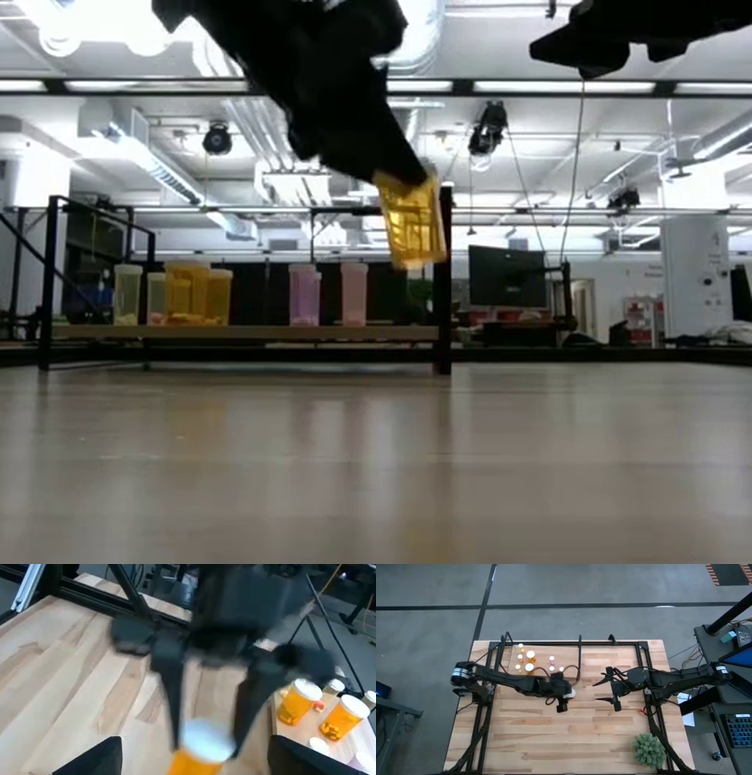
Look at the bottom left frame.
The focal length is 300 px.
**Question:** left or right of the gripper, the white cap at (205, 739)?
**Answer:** right

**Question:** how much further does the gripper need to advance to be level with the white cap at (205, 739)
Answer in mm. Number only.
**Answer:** 110

